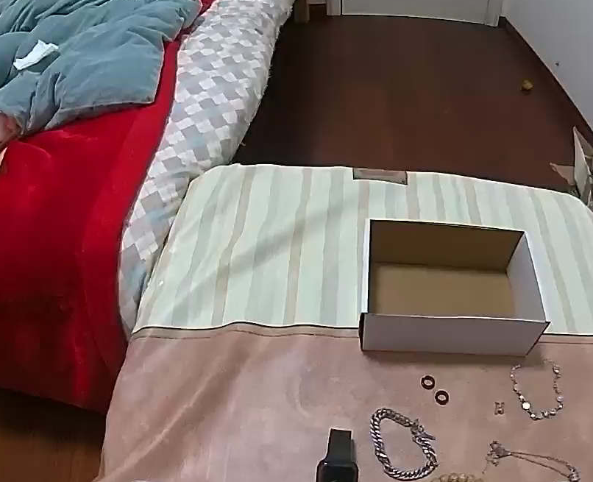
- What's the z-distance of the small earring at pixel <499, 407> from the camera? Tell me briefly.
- Looks like 38.6 centimetres.
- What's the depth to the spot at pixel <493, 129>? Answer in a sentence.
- It's 148.9 centimetres away.
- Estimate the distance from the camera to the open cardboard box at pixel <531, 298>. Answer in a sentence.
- Its depth is about 41.5 centimetres.
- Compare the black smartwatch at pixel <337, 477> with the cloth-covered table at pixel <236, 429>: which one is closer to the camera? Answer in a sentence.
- It's the black smartwatch.
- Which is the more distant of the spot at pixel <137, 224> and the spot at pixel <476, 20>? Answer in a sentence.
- The farther one is the spot at pixel <476, 20>.
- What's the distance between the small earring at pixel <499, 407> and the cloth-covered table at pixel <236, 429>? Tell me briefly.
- About 25.9 centimetres.
